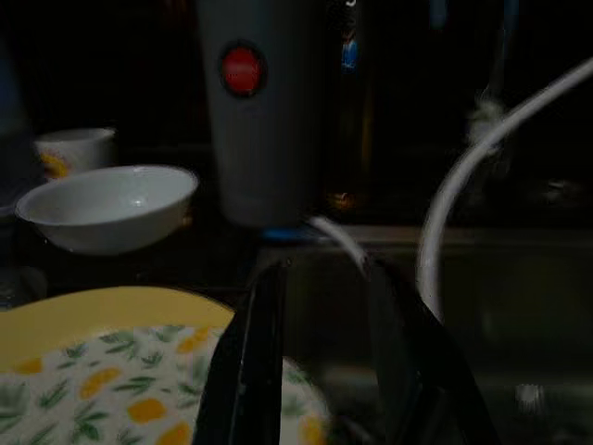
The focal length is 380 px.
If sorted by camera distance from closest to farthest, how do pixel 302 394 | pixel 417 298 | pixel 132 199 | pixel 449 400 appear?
pixel 449 400 → pixel 417 298 → pixel 302 394 → pixel 132 199

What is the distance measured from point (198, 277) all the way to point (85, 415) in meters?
0.167

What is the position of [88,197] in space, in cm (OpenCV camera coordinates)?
(-23.1, -1.7, 40.9)

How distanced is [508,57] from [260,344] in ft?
1.497

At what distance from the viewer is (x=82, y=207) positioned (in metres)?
0.398

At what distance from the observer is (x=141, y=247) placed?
34.2 centimetres

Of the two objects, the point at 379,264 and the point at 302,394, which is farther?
the point at 302,394

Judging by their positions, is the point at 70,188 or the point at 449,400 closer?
the point at 449,400

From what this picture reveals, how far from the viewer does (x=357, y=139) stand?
0.434m

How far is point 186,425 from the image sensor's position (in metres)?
0.164

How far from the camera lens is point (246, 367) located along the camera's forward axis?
0.068 meters

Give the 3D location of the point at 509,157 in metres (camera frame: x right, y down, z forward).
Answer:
(0.235, -0.062, 0.410)

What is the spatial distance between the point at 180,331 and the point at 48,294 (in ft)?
0.503

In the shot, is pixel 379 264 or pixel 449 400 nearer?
pixel 449 400

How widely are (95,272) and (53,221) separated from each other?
0.078 m

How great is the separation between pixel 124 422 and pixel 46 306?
113 millimetres

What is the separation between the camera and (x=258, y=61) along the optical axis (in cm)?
33.6

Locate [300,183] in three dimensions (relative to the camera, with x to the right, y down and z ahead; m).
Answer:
(0.004, -0.033, 0.407)

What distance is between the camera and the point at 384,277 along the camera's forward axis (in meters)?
0.093

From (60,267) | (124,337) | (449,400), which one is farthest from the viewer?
(60,267)

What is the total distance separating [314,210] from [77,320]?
27.3 centimetres

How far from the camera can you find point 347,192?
0.467m

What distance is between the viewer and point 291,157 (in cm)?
38.6
